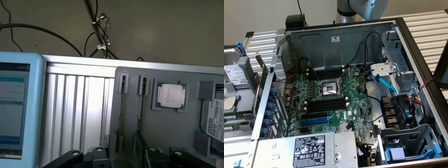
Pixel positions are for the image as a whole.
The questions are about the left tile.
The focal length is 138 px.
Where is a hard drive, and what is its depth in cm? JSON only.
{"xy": [214, 120], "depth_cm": 21.8}
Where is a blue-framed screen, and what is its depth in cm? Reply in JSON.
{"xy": [14, 105], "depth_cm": 23.8}
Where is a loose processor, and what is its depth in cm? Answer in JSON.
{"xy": [171, 95], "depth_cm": 24.6}
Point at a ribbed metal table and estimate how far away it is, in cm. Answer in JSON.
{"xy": [77, 108], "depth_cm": 27.2}
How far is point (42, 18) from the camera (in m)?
1.146
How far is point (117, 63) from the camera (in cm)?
26.9
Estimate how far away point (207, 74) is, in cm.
26.3
